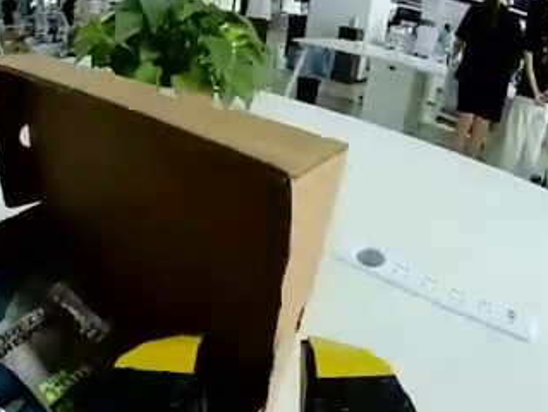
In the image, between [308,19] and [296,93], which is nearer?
[296,93]

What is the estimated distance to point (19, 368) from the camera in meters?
0.180

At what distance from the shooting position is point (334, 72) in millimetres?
4264

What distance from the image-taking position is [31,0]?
14.884 feet

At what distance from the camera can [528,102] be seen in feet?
6.723

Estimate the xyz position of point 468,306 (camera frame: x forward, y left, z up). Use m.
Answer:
(0.399, -0.243, -0.131)

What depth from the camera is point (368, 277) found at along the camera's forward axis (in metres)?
0.436

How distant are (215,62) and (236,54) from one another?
0.053 metres

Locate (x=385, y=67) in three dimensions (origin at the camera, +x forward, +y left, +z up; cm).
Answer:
(290.0, -99.2, 118.1)

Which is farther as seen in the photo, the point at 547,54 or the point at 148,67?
the point at 547,54

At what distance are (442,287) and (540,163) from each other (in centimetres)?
280.6

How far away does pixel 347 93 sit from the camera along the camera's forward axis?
4.202 meters

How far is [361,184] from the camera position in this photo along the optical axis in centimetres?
65.7

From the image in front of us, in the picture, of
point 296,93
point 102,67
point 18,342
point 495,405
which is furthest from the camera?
point 296,93

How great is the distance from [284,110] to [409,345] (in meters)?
0.786

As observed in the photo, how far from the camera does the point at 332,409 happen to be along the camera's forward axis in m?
0.074

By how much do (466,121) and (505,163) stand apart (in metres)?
0.448
